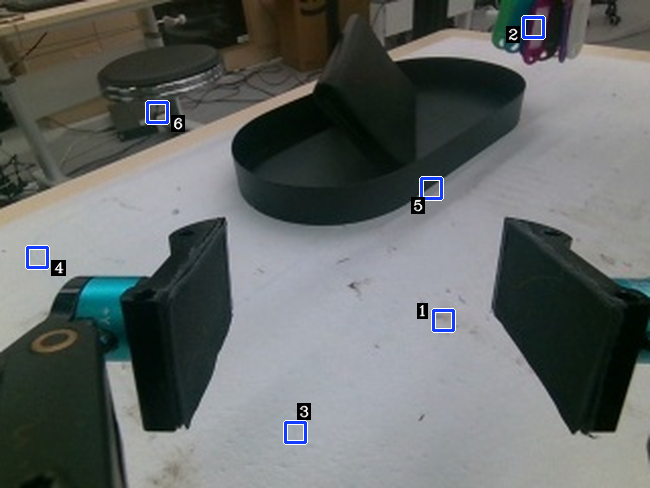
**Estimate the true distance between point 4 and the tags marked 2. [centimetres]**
39.6 cm

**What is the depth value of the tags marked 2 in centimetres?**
33.3 cm

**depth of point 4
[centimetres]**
29.4 cm

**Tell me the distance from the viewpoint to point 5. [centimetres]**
32.1 cm

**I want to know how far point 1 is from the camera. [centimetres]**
22.3 cm

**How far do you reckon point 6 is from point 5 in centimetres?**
199.8 cm

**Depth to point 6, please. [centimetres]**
203.5 cm

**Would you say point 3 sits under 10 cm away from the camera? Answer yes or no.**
no

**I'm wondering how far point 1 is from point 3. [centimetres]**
9.2 cm

